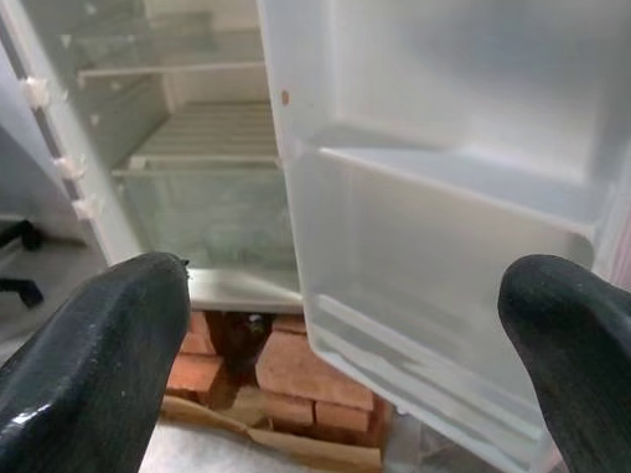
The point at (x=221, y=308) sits 94.1 cm from the camera.
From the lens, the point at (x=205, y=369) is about 100.9 cm away.
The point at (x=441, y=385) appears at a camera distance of 63.2 cm.
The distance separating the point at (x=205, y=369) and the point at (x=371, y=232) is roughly 56.9 cm.
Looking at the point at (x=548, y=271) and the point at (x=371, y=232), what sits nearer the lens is the point at (x=548, y=271).
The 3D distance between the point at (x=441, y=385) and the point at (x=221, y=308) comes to 45.8 cm.
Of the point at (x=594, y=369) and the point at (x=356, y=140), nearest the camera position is the point at (x=594, y=369).
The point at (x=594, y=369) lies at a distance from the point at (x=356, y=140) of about 49.5 cm.
